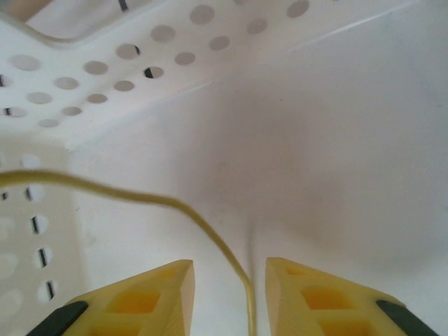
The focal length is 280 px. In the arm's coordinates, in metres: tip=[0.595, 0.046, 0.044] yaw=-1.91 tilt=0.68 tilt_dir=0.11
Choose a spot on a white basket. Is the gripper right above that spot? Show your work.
White basket: pixel (127, 63)
Going straight down, the gripper lands at: (246, 261)
Error right in the picture: about -0.034 m
Error up in the picture: about 0.075 m
Picture right, in the arm's axes = (cos(yaw), sin(yaw)) = (cos(-1.91), sin(-1.91)) = (-0.333, -0.943)
Picture up, in the arm's axes = (-sin(yaw), cos(yaw)) = (0.943, -0.333)
Move = error right * picture right + error up * picture up = -0.034 * (-0.333, -0.943) + 0.075 * (0.943, -0.333) = (0.082, 0.007) m
Goal = tip + move = (0.595, 0.046) + (0.082, 0.007) = (0.677, 0.053) m
Length of the move = sqrt(0.082^2 + 0.007^2) = 0.082 m
Lined up (within 0.02 m)? 0.082 >= 0.02, so no
